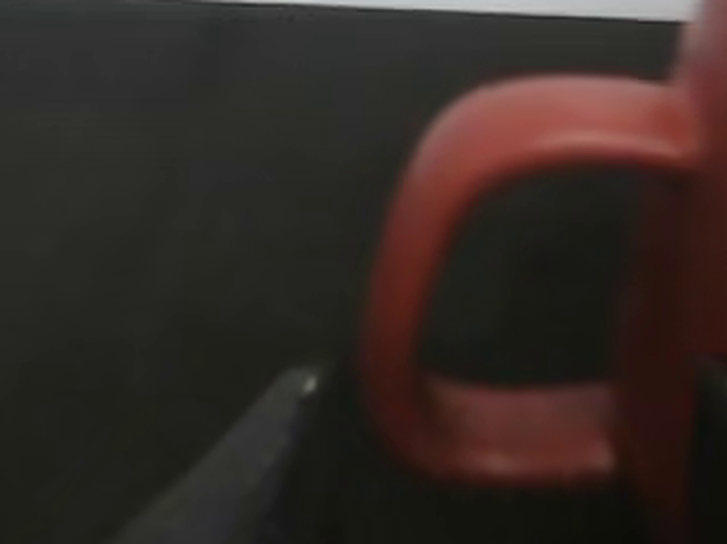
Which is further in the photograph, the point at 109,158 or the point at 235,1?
the point at 235,1

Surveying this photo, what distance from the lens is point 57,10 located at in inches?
12.03

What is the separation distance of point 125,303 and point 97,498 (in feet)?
0.141

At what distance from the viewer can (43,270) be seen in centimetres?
21.1

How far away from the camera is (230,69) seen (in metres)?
0.275

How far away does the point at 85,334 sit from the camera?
0.197 metres

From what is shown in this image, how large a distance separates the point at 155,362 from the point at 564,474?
0.233ft

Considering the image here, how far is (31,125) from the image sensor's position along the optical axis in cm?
25.4

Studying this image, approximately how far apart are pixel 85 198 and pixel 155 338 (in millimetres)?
47

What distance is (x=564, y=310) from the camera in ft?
0.647

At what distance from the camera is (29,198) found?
23.0 cm

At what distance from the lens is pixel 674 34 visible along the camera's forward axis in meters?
0.284

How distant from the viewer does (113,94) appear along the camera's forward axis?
0.868 feet

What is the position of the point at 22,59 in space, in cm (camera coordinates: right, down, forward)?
(-8.0, -5.1, 28.0)

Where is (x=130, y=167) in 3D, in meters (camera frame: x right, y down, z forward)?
(-0.047, -0.021, 0.239)

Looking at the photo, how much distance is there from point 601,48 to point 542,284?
10.1 cm

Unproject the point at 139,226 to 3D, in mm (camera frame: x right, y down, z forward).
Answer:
(-41, -9, 222)

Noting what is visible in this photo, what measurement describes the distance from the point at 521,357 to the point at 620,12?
0.144 metres

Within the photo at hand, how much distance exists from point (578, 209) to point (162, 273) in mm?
78
